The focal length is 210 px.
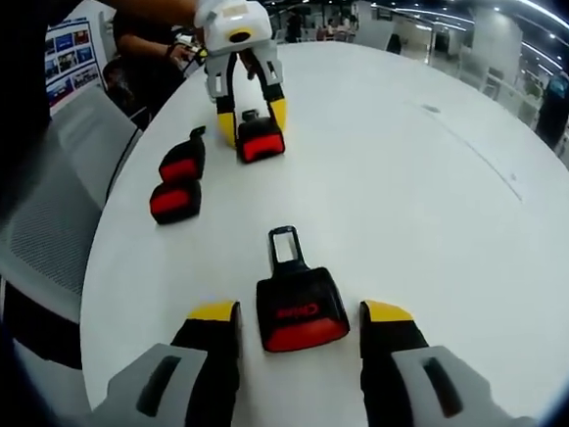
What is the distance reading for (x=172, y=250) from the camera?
172 mm

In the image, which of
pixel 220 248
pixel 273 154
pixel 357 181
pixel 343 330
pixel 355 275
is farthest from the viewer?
pixel 273 154

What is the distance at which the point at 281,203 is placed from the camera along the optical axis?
0.191 meters

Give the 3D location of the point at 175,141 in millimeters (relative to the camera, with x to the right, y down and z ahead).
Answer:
(-197, -129, 322)

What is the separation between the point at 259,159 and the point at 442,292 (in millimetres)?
226

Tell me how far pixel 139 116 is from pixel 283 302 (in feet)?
6.854

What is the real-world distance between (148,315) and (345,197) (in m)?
0.206

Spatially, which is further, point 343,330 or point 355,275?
point 355,275

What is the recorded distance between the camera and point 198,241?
0.572ft

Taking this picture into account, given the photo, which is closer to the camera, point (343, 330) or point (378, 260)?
point (343, 330)

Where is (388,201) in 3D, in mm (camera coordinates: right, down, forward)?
(96, -12, 176)

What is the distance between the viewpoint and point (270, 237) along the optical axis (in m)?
0.162

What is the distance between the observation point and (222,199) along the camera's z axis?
205mm

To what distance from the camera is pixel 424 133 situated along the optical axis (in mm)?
249

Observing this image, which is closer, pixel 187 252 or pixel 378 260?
pixel 378 260

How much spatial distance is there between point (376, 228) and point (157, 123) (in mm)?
545

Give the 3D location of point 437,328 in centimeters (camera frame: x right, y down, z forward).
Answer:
(10.5, 8.0, 9.8)

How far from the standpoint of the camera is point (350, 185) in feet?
0.637

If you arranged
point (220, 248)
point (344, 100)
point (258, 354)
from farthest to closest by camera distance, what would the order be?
point (344, 100) > point (220, 248) > point (258, 354)

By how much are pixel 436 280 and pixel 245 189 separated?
0.194 meters

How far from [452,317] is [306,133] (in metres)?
0.267

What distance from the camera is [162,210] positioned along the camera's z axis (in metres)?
0.176

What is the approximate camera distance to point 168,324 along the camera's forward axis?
126 mm
